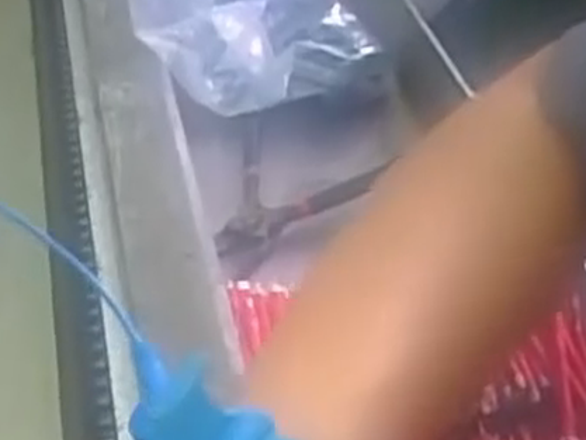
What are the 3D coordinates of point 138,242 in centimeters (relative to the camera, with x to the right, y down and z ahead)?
(-6.5, 0.9, 44.3)

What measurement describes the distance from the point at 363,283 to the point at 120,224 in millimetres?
172

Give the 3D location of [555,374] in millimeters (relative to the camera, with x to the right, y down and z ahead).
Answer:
(102, 60, 430)

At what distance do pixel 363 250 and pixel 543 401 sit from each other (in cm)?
14.6

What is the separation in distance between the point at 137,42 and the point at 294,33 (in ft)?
0.41

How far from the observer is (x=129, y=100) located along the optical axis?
525 millimetres

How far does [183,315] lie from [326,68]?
238 mm

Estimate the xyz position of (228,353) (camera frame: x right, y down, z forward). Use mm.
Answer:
(-24, 50, 401)

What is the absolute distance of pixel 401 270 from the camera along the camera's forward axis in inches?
12.23

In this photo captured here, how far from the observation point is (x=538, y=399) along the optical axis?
0.42m

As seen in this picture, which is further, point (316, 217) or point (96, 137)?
point (316, 217)

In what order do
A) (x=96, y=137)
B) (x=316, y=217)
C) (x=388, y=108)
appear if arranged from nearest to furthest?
(x=96, y=137)
(x=316, y=217)
(x=388, y=108)

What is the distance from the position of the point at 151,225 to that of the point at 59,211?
8.7 cm

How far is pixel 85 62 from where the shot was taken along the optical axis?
56.1 centimetres

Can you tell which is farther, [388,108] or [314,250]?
[388,108]

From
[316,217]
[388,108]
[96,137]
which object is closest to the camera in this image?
[96,137]

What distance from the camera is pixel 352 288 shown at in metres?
0.31

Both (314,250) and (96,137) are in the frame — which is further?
(314,250)

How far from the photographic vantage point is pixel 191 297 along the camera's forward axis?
16.69 inches

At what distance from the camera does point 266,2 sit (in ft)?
2.18

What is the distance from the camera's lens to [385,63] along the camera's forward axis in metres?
0.62

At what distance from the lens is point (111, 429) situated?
1.255 ft

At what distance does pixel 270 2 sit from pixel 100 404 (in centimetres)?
33.8
